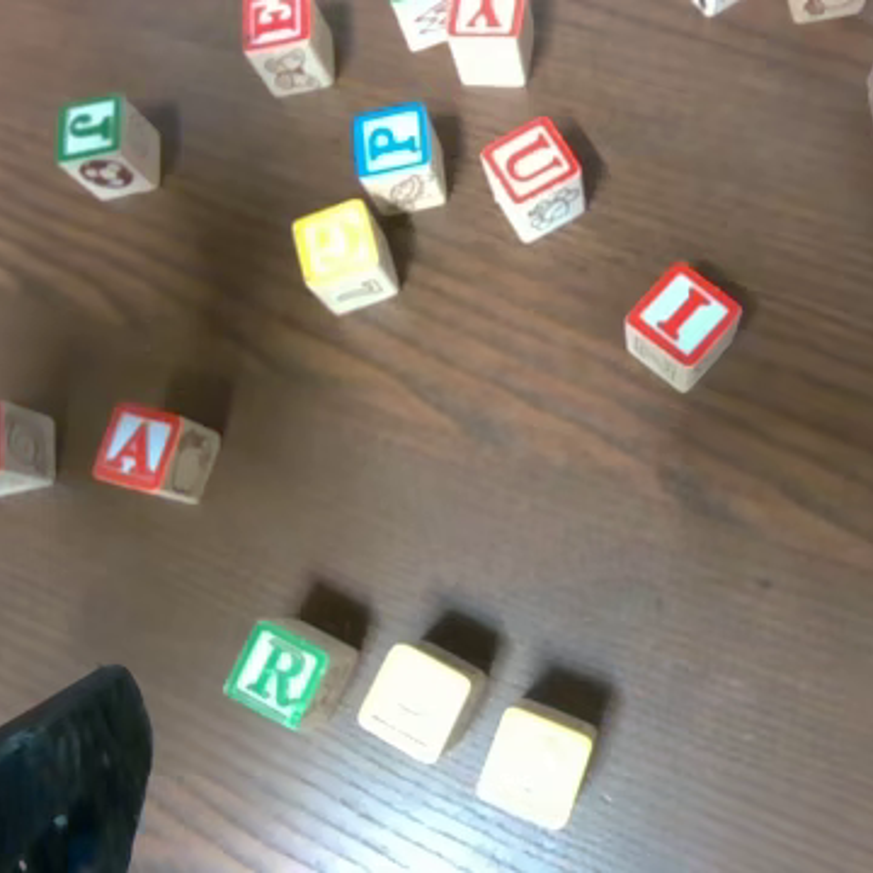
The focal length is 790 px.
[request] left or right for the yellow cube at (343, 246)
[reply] left
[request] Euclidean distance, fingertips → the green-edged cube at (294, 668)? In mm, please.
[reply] 196
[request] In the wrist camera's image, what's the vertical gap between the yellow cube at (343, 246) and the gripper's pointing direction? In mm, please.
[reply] 10 up
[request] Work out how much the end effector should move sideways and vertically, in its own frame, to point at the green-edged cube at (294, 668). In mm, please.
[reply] 80 left and 113 down
